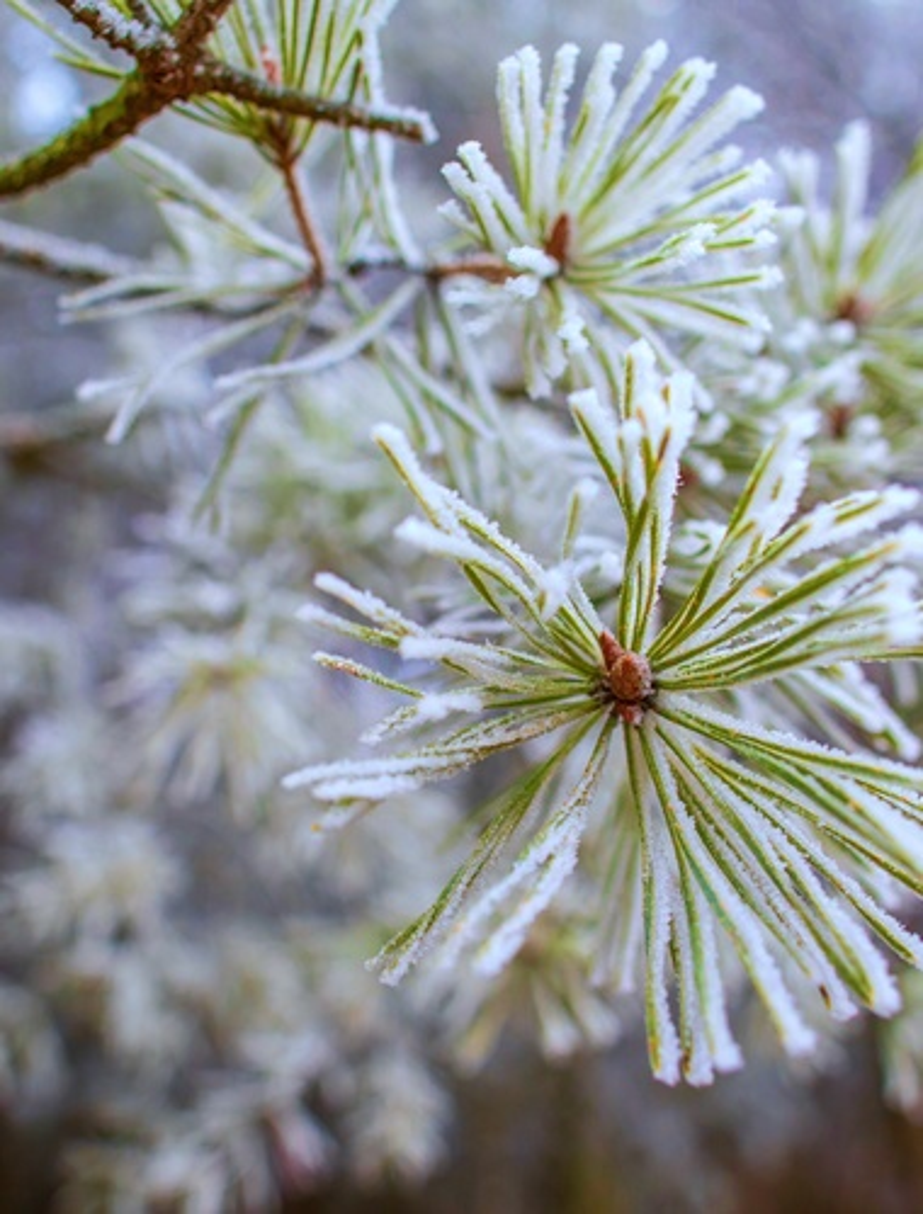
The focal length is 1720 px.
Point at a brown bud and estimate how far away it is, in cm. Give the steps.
Position in the image: (625, 678)
Endpoints: (606, 630), (640, 722)
Apparent size = sqrt((640 - 606)^2 + (722 - 630)^2) = 98 px
Actual size: about 1.2 cm
Depth = focal length * actual size / apparent size = 1720 * 1.2 / 98 = 21.1 cm
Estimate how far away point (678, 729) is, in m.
0.211
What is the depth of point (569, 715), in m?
0.213
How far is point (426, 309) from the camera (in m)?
0.284
